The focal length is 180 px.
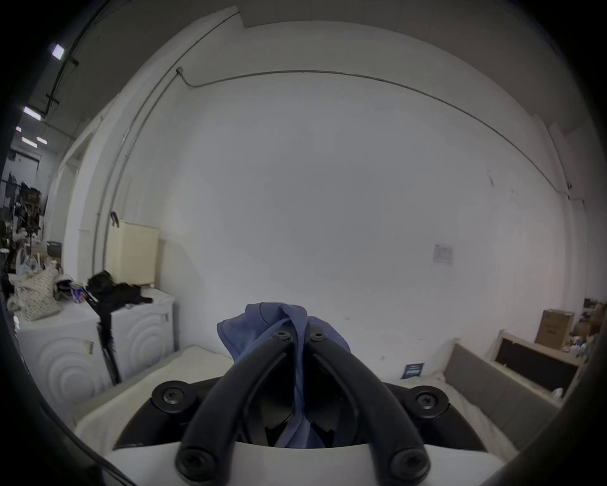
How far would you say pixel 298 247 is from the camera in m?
1.14

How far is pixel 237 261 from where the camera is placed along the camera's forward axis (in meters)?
1.17

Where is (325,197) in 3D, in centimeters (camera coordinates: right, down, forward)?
(14.0, -30.2, 115.1)

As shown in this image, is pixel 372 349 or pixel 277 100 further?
pixel 277 100

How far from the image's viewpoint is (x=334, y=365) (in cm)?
6.4

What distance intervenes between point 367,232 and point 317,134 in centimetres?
81.3

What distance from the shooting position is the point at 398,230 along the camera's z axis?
110.1 centimetres

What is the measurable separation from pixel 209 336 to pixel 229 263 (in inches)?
24.28

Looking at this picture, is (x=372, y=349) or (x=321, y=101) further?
(x=321, y=101)

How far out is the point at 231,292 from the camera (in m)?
1.16

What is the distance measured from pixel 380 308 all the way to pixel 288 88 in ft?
6.47

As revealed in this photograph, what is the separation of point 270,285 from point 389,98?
6.311ft

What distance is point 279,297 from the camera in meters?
1.13

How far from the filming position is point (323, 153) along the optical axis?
1.18m

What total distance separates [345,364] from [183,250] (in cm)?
151.1

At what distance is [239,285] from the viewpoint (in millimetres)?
1157

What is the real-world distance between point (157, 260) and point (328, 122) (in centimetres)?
184.4

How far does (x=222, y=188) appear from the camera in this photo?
4.002 feet

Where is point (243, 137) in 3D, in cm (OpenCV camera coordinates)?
(-48.2, -85.3, 123.6)

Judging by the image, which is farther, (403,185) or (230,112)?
(230,112)

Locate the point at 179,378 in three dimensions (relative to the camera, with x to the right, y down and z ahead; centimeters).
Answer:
(-69.0, 74.7, 65.4)
